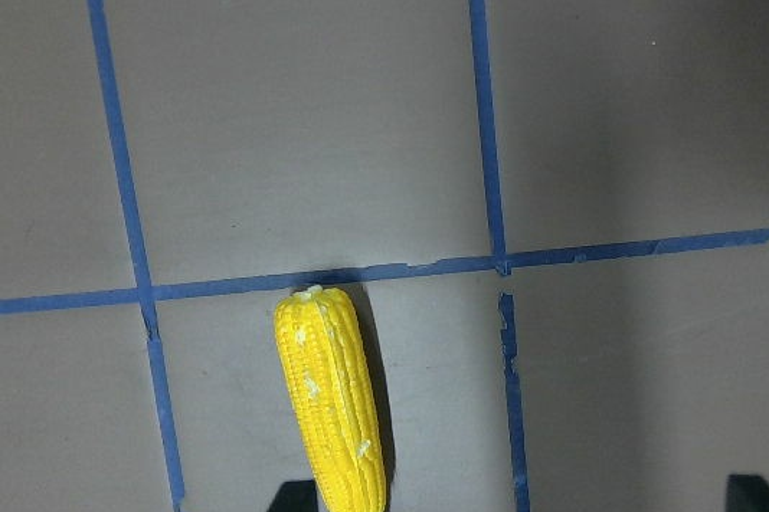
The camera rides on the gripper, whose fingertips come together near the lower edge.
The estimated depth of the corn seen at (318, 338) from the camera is 16.0 in.
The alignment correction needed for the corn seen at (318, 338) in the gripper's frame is 4.1 in to the left and 0.9 in down.
